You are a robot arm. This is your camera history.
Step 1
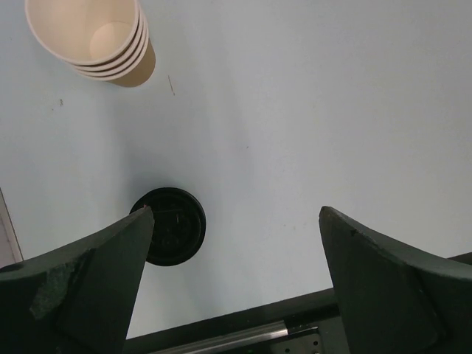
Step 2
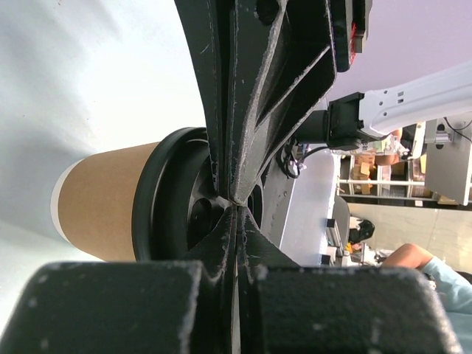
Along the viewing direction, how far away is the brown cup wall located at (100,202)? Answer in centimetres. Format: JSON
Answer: {"result_cm": 13.8}
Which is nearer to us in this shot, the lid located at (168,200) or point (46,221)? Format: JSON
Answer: {"result": "lid located at (168,200)"}
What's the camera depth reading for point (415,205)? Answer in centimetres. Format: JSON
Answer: {"result_cm": 390.3}
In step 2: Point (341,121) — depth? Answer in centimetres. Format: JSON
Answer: {"result_cm": 48.2}
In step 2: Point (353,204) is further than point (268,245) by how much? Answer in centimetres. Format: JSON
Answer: {"result_cm": 411.8}
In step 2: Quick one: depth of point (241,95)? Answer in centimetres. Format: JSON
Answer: {"result_cm": 10.6}
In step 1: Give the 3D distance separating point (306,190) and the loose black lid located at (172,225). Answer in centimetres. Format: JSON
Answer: {"result_cm": 17.8}
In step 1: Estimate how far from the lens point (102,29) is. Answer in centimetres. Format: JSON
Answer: {"result_cm": 31.2}
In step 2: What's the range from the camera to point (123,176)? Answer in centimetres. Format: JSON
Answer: {"result_cm": 13.0}
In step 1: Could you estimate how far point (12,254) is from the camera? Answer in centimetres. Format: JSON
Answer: {"result_cm": 37.2}
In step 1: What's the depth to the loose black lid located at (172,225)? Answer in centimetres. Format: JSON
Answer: {"result_cm": 35.0}
